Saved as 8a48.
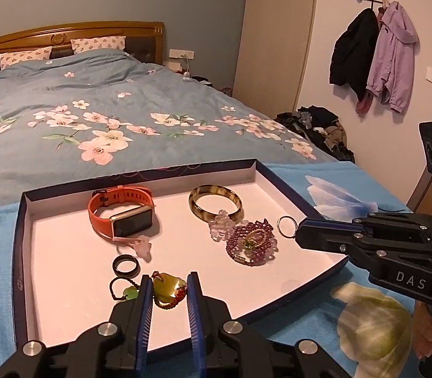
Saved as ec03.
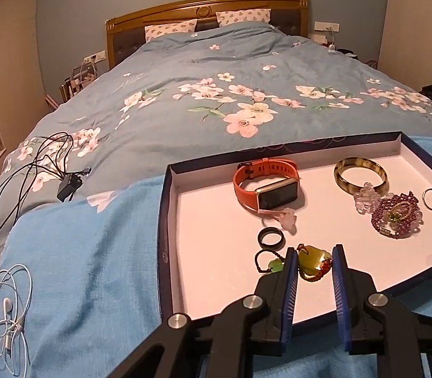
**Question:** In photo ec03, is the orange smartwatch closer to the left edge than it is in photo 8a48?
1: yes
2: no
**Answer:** 2: no

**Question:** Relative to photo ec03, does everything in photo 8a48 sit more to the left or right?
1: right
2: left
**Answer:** 2: left

